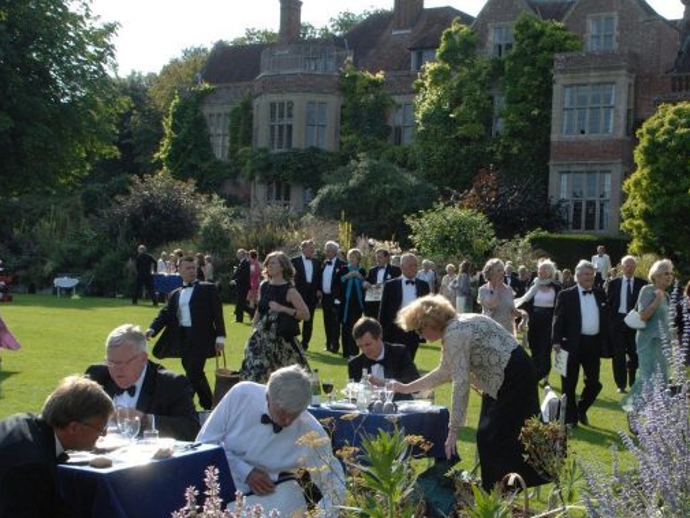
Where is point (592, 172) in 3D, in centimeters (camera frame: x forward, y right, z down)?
(3677, 821, -286)

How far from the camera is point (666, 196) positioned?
98.7ft

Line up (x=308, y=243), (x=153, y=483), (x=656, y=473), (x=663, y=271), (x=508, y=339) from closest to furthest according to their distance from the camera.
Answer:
(x=656, y=473), (x=153, y=483), (x=508, y=339), (x=663, y=271), (x=308, y=243)

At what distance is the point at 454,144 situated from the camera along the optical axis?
39.1m

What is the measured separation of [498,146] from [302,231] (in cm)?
1026

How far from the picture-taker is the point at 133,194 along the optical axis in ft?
120

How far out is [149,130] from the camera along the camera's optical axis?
59231 millimetres

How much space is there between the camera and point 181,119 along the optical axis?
5089 centimetres

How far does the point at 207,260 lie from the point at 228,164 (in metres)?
23.2

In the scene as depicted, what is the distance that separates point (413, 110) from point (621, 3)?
385 inches

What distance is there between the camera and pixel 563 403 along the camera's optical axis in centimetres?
689

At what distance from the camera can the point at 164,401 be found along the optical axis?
23.2 feet

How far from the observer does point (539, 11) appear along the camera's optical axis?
4132cm

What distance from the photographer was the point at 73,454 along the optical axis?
19.0 feet

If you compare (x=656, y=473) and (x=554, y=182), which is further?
(x=554, y=182)

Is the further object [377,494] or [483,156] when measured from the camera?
[483,156]

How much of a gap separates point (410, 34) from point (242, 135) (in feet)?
27.6

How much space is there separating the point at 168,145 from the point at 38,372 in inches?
1469

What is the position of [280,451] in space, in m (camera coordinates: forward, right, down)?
(6.05, -0.34, 1.02)

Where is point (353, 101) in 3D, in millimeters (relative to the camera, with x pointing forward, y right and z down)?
(45172, 344, -6308)

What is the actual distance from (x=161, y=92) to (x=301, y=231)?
3359cm

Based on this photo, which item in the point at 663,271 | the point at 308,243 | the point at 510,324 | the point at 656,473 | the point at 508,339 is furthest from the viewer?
the point at 308,243

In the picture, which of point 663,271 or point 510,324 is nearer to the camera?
point 663,271
